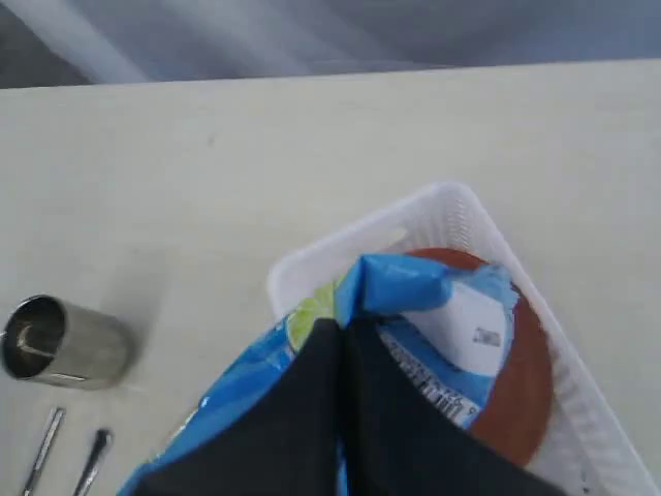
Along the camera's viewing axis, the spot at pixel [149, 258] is 47.8 centimeters out.
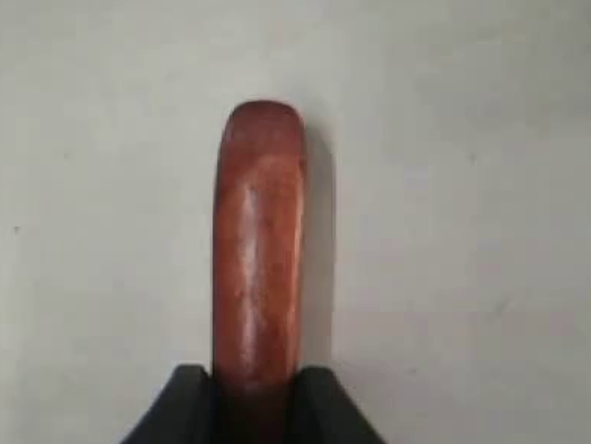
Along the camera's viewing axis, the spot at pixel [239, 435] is 11.4 centimeters out.
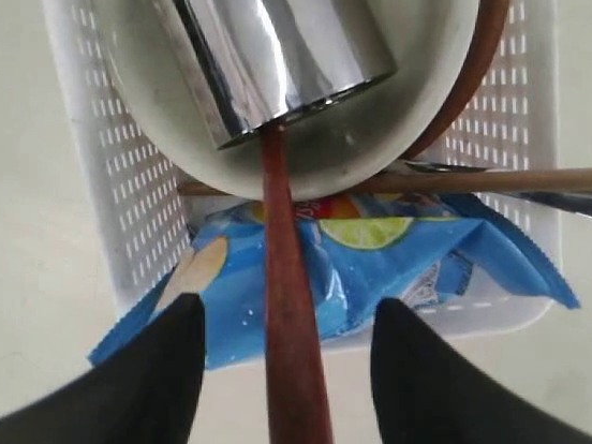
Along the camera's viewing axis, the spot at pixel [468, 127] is 22.5 centimeters out.
